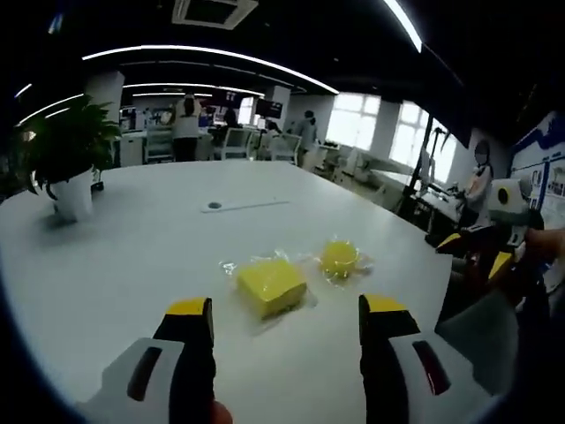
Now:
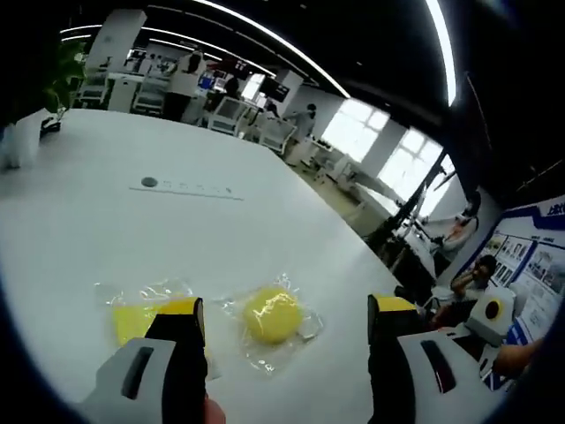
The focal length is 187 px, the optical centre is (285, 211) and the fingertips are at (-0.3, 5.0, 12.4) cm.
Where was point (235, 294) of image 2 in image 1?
[312, 252]
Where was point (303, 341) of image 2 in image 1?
[364, 274]
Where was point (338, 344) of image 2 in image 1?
[390, 275]
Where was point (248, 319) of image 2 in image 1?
[326, 262]
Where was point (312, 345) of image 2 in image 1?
[370, 276]
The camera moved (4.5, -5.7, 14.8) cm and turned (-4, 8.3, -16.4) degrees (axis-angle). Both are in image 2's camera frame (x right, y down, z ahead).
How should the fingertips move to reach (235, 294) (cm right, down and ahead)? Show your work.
In image 1: (312, 252)
Lens distortion: too large to triangulate
Depth by eye: about 25.4 cm
Right of the camera: about -7.5 cm
Down from the camera: about 12.3 cm
From the fingertips = (right, down, depth) - fingertips = (-7.5, 12.3, 25.4) - (-0.3, 5.0, 12.4) = (-7.2, 7.3, 13.0) cm
Between the fingers? no
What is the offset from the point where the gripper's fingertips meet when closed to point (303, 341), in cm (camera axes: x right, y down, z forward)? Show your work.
In image 1: (364, 274)
Lens distortion: too large to triangulate
Depth by eye: about 23.7 cm
Right of the camera: about 2.7 cm
Down from the camera: about 19.9 cm
From the fingertips = (right, down, depth) - fingertips = (2.7, 19.9, 23.7) - (-0.3, 5.0, 12.4) = (3.0, 14.9, 11.3) cm
Between the fingers? no
